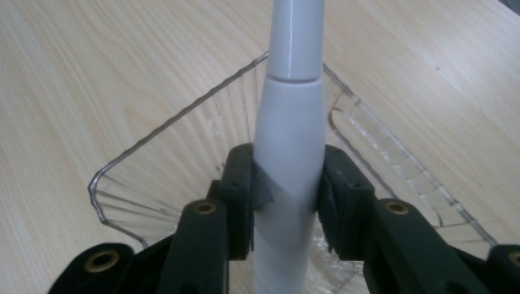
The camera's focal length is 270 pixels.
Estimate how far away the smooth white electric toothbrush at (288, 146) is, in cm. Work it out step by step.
Real size ≈ 2.3 cm
Edge pixels: (254, 144), (324, 149)
Size in the image = √((324 - 254)² + (149 - 144)²) = 70 px
Distance = focal length · real size / size in the image = 270 · 2.3 / 70 = 8.9 cm
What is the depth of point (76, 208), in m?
0.19
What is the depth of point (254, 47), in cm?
23.8
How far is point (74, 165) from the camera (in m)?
0.20
